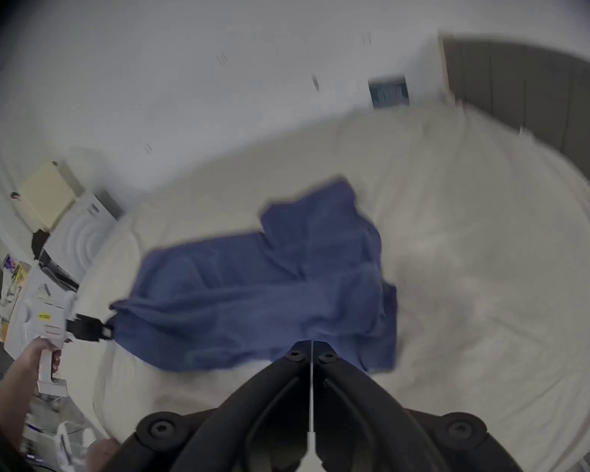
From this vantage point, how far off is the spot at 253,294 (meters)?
Its depth is about 0.295 m.

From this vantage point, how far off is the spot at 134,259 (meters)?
Its depth is about 0.581 m.

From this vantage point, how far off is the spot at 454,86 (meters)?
Its depth is about 0.559 m.

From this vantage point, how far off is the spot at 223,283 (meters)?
Its depth is about 0.342 m.

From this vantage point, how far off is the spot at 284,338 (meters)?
Its depth is about 0.235 m.

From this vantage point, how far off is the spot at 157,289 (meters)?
Its depth is about 0.414 m.

